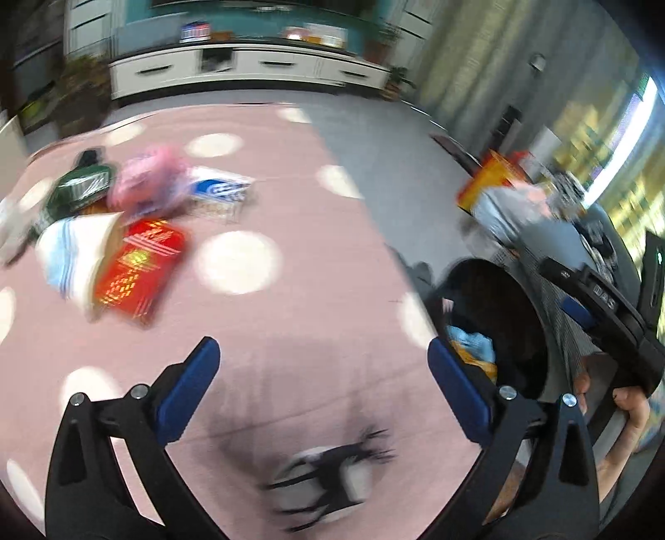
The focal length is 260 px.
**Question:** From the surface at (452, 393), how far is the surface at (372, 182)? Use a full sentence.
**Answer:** The actual distance between the surface at (452, 393) and the surface at (372, 182) is close to 106.7 centimetres.

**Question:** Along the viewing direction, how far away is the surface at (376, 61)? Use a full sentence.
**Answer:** Looking through the camera, the surface at (376, 61) is about 156.5 centimetres away.

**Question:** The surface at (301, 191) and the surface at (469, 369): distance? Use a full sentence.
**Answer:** The actual distance between the surface at (301, 191) and the surface at (469, 369) is close to 25.4 centimetres.

